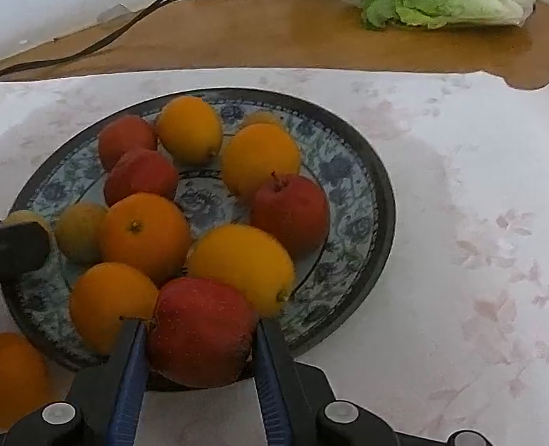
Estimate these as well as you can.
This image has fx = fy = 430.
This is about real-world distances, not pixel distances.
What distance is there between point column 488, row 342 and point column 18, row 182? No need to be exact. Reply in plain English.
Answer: In the real scene, point column 488, row 342 and point column 18, row 182 are separated by 26 centimetres, point to point.
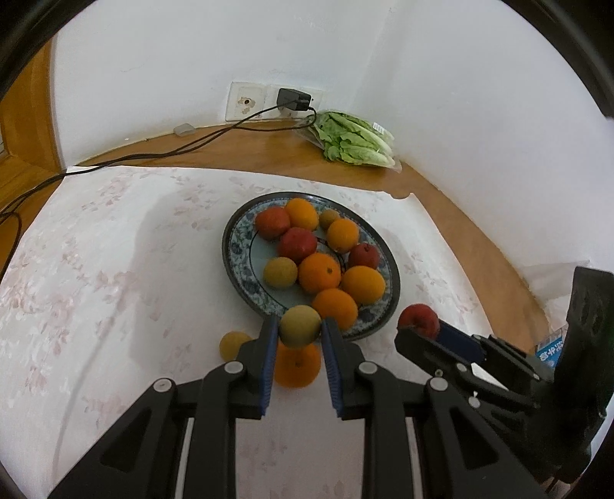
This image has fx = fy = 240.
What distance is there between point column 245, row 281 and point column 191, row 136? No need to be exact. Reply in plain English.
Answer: In the real scene, point column 245, row 281 and point column 191, row 136 are separated by 33 centimetres, point to point.
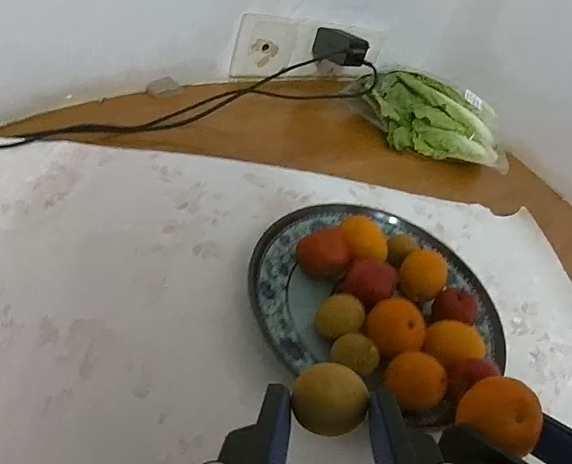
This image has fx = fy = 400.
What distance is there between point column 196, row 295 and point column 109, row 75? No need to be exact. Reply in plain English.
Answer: In the real scene, point column 196, row 295 and point column 109, row 75 are separated by 30 centimetres, point to point.
